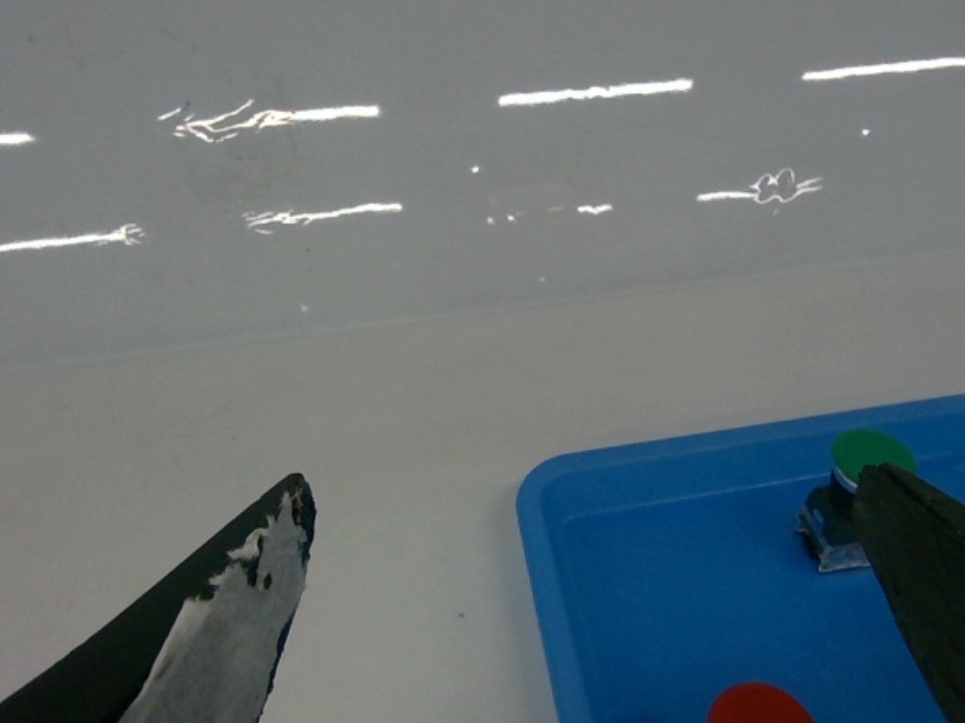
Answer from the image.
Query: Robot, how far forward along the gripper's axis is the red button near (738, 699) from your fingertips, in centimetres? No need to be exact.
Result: 6
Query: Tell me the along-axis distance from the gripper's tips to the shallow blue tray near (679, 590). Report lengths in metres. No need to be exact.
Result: 0.16
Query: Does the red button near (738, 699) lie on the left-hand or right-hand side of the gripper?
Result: right
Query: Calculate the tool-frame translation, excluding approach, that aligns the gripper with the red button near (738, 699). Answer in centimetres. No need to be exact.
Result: 6 right and 15 down
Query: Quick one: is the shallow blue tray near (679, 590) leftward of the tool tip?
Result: no
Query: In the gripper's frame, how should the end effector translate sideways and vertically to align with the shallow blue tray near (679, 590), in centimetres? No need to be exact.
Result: 7 right and 21 down
